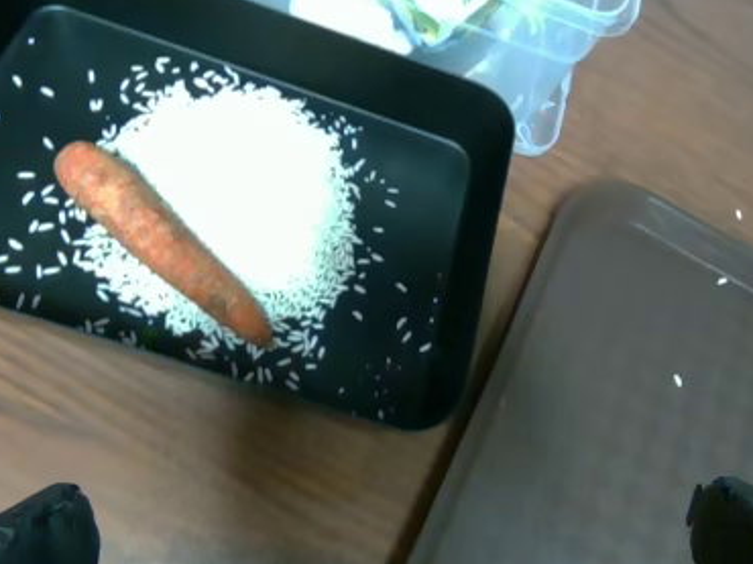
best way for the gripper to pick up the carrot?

Close the jaws gently across its narrow width near the middle, then lift straight up so the grains don't scatter.

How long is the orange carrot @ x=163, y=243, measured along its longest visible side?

Around 12.7cm.

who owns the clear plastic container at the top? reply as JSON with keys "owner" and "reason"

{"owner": null, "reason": "can't tell who owns it from the photo"}

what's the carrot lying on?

It's lying on a pile of white rice-like grains in a black tray.

